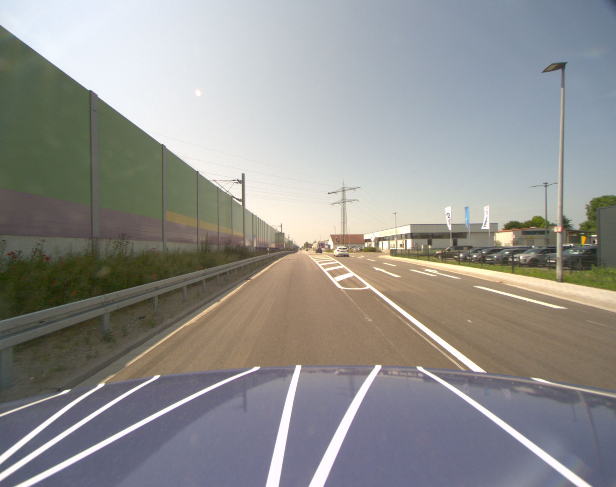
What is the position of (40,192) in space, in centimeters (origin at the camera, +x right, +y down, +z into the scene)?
(-662, -125, 558)

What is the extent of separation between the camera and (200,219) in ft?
48.9

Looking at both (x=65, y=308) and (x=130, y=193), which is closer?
(x=65, y=308)

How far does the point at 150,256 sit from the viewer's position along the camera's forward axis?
9.29 m

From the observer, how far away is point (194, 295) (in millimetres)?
7918

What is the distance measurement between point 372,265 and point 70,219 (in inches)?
760

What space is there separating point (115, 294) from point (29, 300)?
1660 millimetres

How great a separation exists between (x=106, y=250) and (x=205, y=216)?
31.3ft

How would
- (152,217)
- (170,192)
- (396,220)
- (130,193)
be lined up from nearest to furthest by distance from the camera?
(130,193) → (152,217) → (170,192) → (396,220)

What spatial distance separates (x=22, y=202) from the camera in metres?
5.23

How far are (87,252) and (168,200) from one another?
18.6 ft

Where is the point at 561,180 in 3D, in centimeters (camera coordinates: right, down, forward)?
(944, -234, 924)

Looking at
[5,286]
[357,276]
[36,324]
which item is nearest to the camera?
[36,324]

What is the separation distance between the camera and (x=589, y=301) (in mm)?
7342

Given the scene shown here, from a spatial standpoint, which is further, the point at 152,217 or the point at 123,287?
the point at 152,217

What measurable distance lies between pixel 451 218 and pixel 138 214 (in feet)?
134

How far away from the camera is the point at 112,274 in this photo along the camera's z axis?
6184 millimetres

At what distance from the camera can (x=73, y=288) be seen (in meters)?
5.24

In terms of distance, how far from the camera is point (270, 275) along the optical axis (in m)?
13.3

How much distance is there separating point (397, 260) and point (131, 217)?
2503 centimetres

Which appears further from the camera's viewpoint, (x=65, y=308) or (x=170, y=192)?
(x=170, y=192)

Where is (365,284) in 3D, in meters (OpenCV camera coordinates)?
(2.53, 1.81, 10.53)

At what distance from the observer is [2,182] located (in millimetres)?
4868
